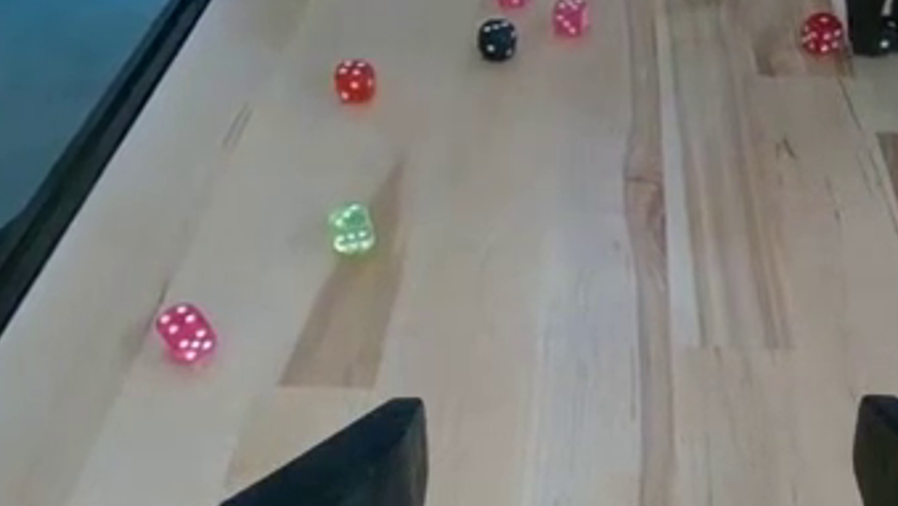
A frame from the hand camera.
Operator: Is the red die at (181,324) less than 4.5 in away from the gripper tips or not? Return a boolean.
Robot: false
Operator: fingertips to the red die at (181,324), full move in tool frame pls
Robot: 5.4 in left, 2.1 in down and 6.1 in forward
